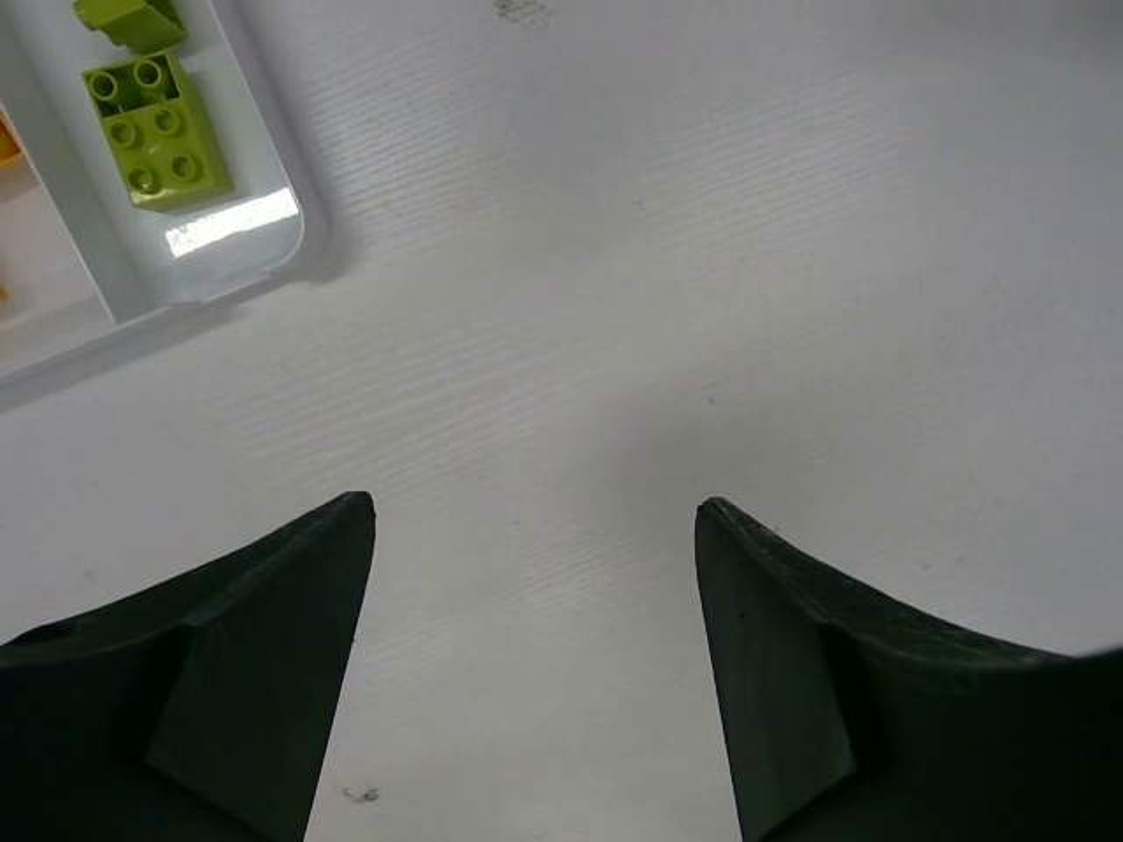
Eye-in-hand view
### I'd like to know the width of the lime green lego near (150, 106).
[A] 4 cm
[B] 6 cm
A

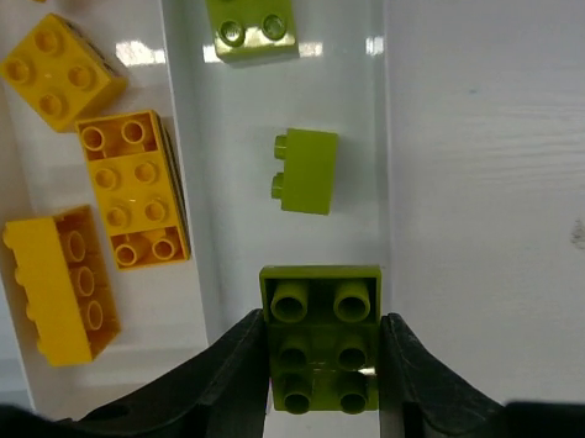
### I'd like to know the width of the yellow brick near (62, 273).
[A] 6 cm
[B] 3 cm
B

